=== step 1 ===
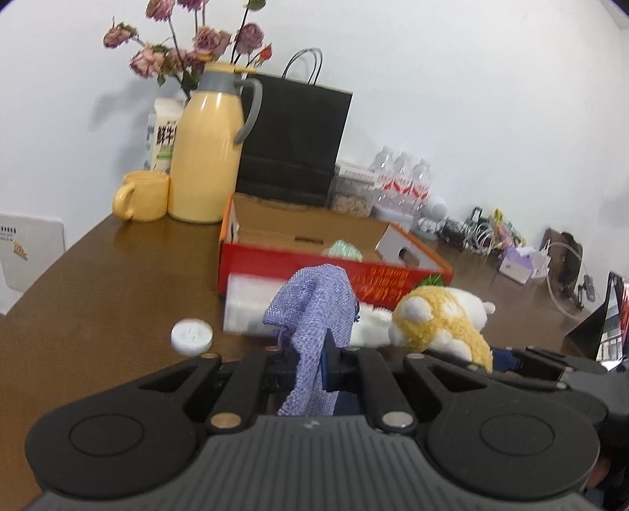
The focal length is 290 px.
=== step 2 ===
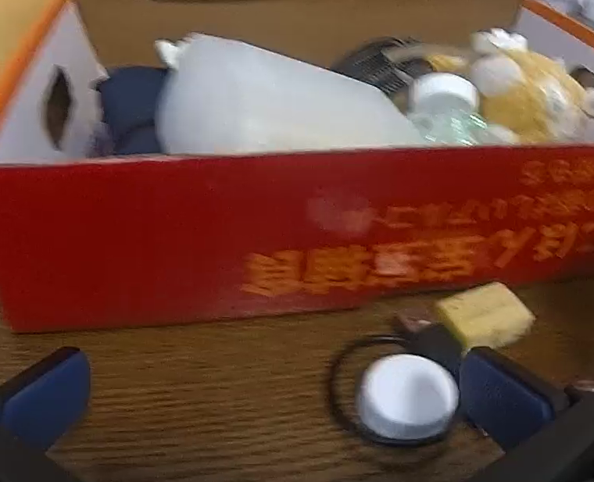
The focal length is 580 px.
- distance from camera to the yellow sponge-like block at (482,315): 202mm
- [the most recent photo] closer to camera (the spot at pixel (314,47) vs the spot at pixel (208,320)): the spot at pixel (208,320)
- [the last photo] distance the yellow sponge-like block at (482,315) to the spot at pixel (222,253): 95mm
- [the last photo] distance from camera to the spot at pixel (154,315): 196mm
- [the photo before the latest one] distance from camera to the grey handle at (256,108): 466mm
